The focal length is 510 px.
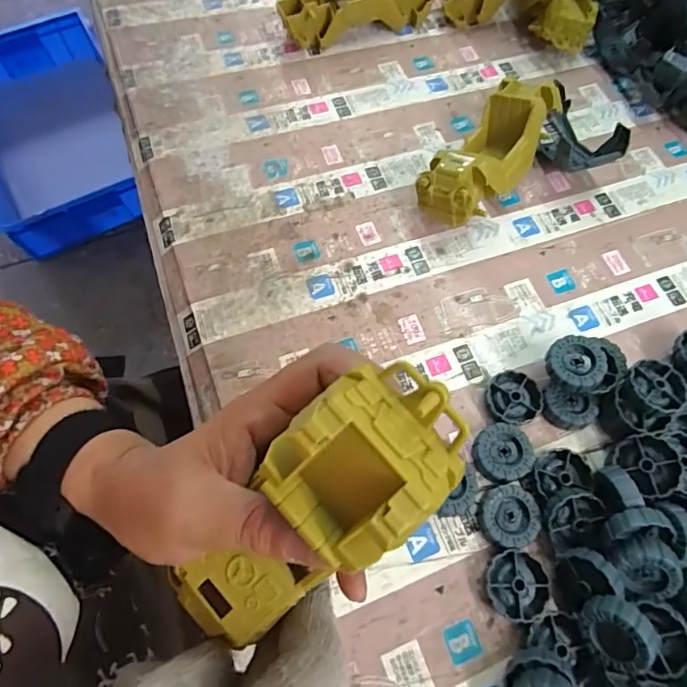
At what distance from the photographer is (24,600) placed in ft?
0.808

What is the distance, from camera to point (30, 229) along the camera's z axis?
1.130 meters

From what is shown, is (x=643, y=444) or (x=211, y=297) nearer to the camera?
(x=643, y=444)

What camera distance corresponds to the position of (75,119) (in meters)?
1.393

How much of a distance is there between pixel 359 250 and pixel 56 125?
1351 mm

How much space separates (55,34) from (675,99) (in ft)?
5.245

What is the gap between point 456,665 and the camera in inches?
12.23

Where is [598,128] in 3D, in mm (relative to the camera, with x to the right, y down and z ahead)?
(257, -217, 488)

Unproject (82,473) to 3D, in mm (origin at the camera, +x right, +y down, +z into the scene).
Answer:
(-125, 61, 253)

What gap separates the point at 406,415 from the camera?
0.175 meters

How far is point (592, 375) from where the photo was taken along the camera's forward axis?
34.0 cm

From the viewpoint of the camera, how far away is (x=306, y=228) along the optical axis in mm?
430

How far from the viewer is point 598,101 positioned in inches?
19.85

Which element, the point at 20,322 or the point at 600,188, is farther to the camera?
the point at 600,188

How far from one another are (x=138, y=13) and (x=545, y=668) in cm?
68.7

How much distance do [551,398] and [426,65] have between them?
37.9 centimetres

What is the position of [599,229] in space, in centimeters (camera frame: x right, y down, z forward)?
(22.7, -10.2, 43.5)

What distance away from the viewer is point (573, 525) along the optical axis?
12.70 inches

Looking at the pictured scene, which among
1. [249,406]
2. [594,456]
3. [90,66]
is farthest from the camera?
[90,66]

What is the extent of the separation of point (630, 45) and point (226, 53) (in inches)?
16.91

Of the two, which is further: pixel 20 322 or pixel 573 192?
pixel 573 192

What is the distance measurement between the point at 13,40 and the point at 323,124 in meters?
1.433

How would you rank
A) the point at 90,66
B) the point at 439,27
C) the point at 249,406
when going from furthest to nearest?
the point at 90,66 → the point at 439,27 → the point at 249,406
